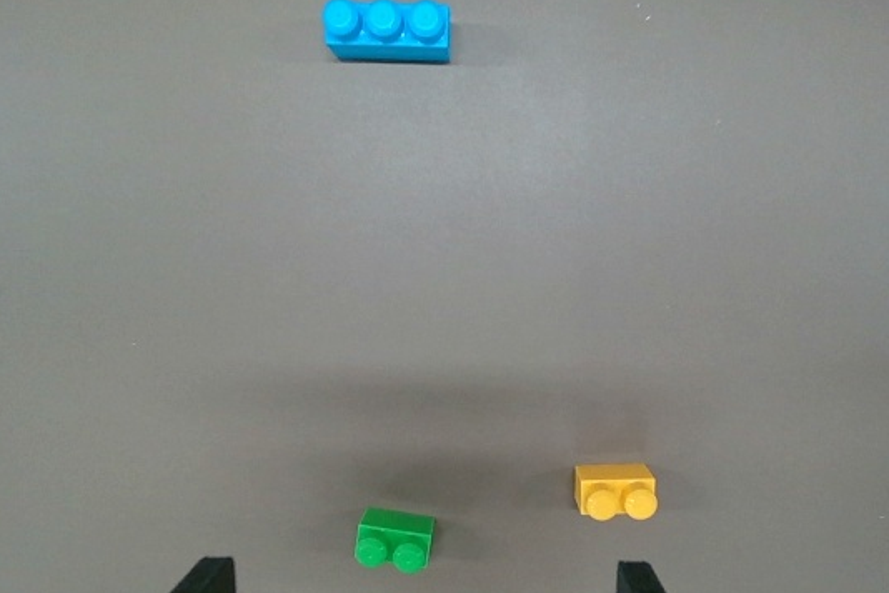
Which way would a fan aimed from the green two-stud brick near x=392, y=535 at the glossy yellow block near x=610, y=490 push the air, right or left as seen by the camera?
Right
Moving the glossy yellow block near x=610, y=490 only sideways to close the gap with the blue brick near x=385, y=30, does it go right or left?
Left
